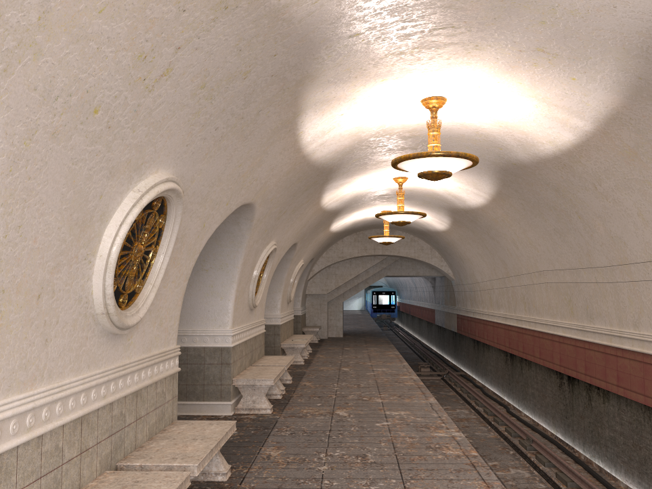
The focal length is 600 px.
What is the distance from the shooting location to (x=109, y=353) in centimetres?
433

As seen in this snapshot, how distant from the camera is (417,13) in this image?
15.6 feet

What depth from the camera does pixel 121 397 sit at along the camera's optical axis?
4.51 meters

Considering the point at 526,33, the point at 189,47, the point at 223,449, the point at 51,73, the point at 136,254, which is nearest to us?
the point at 51,73

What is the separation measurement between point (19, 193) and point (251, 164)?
3494 mm

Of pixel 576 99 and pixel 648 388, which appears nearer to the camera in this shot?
pixel 576 99

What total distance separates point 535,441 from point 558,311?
2373 mm

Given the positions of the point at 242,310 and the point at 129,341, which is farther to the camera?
the point at 242,310

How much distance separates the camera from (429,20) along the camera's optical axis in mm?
4914

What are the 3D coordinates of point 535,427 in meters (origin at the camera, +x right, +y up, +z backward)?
(4.34, -3.78, -12.37)

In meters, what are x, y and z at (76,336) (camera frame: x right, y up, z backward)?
(-1.57, -0.58, -3.80)

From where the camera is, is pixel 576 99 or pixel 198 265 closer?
pixel 576 99

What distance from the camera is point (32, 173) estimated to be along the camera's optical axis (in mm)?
2875

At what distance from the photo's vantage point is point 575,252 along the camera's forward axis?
9506 mm

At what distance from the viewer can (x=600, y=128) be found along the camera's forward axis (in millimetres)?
6336

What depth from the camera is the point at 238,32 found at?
12.5 feet

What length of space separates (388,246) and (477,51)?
15.8 m

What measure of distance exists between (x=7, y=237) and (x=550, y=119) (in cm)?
584

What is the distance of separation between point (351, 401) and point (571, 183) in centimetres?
474

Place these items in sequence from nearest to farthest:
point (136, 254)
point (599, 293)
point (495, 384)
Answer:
point (136, 254), point (599, 293), point (495, 384)

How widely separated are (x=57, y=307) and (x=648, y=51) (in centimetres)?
470

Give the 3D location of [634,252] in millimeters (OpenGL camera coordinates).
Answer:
(3948, -108, -7642)

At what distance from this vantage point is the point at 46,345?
3425mm
